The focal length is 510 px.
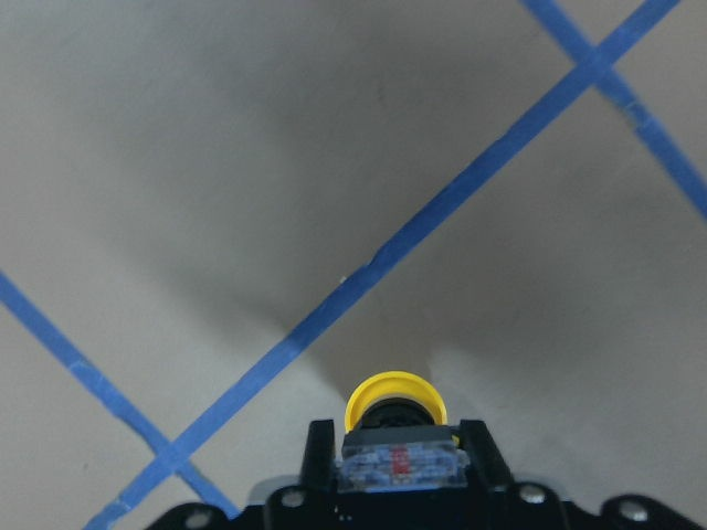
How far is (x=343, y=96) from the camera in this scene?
0.20 meters

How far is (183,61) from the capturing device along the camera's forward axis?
20.0 centimetres

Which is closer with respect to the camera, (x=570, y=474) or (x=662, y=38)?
(x=662, y=38)

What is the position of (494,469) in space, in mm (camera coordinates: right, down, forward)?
(34, 49, 125)

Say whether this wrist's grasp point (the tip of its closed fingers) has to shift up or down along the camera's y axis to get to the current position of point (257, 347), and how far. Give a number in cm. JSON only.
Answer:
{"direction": "up", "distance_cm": 2.4}

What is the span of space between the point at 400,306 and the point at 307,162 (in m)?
0.07

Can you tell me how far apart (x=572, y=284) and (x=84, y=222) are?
200 mm

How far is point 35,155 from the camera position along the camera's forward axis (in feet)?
0.67

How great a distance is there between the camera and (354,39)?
19.9 centimetres

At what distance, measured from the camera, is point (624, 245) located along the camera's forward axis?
0.683 ft

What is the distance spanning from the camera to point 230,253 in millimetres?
209

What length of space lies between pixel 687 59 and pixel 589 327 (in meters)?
0.11

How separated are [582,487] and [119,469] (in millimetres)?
199

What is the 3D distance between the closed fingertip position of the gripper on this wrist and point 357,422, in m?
0.03

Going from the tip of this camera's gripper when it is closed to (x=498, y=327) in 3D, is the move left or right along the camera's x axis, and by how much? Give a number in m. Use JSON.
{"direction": "right", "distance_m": 0.046}

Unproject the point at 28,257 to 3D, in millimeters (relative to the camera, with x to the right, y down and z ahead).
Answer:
(-134, -4, 209)

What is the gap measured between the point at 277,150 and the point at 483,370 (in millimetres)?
123

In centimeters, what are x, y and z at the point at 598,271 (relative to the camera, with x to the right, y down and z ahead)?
(9.9, 0.2, 20.9)

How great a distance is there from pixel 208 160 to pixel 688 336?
21.0 cm

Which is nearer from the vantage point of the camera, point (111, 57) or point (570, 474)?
point (111, 57)

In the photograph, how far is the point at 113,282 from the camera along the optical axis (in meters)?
0.21

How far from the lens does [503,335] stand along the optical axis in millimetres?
212

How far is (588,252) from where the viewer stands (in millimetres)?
208

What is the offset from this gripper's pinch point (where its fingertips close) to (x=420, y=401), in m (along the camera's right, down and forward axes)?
(0.012, -0.007, 0.032)
